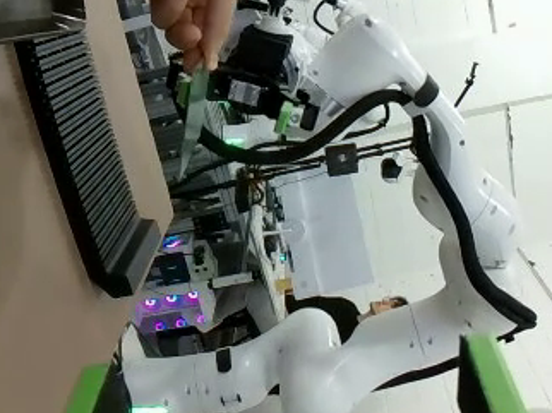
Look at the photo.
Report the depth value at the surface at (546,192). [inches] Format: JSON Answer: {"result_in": 178.3}
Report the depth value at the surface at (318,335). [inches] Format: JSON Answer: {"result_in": 40.1}
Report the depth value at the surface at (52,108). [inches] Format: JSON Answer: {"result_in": 26.0}
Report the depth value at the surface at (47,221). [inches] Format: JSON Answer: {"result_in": 25.5}
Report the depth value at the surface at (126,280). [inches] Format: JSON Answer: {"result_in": 29.2}
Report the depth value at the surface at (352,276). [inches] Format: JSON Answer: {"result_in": 108.8}
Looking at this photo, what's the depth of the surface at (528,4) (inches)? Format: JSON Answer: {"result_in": 154.8}
